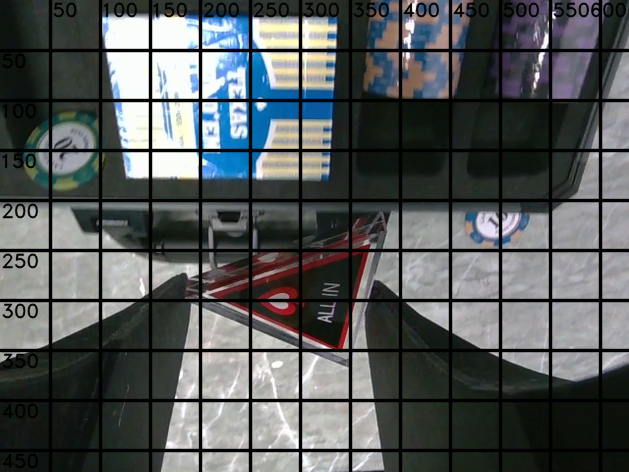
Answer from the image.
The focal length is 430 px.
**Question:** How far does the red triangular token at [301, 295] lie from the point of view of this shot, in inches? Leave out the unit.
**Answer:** 5.7

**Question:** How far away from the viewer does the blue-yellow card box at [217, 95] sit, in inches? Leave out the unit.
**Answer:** 6.7

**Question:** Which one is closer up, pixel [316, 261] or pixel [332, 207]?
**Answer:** pixel [316, 261]

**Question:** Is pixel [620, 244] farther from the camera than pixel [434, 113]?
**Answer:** yes

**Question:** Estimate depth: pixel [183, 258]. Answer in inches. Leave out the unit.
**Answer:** 9.8

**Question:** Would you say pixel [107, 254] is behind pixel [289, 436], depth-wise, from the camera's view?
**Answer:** no

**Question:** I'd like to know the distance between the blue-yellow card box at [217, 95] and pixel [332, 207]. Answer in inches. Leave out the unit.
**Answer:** 2.9

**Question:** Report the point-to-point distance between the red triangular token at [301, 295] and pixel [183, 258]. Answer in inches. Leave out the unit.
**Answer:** 5.0

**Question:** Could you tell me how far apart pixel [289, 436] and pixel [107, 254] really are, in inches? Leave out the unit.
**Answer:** 8.4

